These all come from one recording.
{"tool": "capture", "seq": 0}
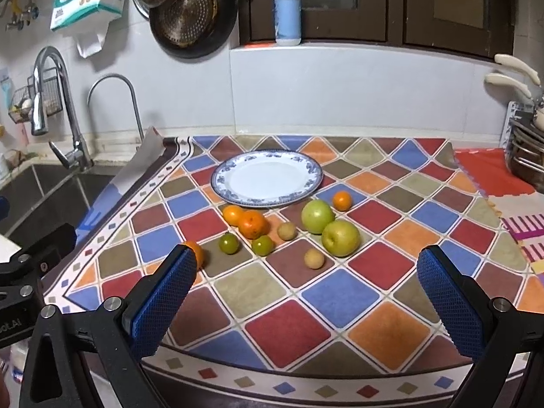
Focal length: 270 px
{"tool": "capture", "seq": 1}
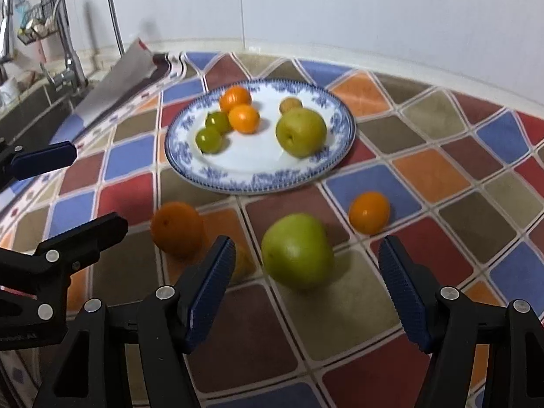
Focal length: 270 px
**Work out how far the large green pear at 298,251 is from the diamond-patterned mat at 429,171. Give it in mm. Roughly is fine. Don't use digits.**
One hundred eighty-one millimetres.

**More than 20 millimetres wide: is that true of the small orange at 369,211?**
Yes.

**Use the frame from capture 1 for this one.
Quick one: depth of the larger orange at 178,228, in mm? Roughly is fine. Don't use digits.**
One hundred seventy millimetres.

